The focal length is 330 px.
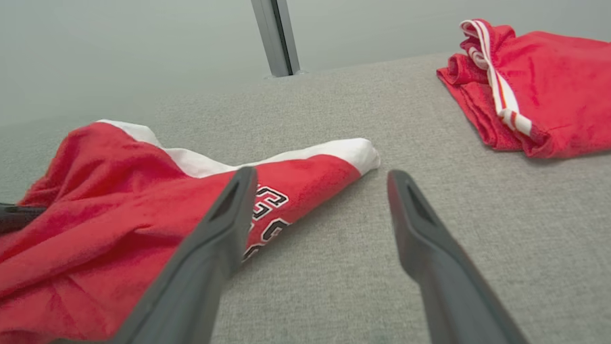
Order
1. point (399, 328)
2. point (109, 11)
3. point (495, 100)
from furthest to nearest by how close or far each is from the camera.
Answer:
1. point (109, 11)
2. point (495, 100)
3. point (399, 328)

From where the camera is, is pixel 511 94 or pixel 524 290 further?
pixel 511 94

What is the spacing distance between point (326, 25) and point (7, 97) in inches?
29.81

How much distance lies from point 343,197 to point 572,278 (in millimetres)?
133

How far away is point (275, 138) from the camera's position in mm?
287

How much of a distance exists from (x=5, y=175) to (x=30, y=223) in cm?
21.0

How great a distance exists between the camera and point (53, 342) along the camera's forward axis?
0.613 feet

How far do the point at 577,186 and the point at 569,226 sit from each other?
3.5cm

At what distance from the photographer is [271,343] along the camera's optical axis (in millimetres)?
165

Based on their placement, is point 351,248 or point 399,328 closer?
point 399,328

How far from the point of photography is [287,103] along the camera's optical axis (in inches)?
13.32

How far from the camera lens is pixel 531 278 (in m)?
0.162

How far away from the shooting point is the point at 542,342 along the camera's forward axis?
14.1cm

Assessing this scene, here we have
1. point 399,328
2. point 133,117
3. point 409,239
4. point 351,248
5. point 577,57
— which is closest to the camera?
point 409,239

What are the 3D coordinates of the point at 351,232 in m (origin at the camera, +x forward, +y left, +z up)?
(0.201, -0.028, -0.036)

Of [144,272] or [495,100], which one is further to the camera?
[495,100]

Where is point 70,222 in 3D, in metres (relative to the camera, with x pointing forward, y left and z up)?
(0.188, 0.130, -0.027)

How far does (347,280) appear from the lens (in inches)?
7.07

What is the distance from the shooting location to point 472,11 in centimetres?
57.5

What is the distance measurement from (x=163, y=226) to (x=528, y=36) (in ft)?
1.113

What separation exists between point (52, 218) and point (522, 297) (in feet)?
0.818

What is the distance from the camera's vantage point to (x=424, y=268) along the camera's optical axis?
0.250ft

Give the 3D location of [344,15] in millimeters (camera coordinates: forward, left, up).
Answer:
(604, -72, 295)
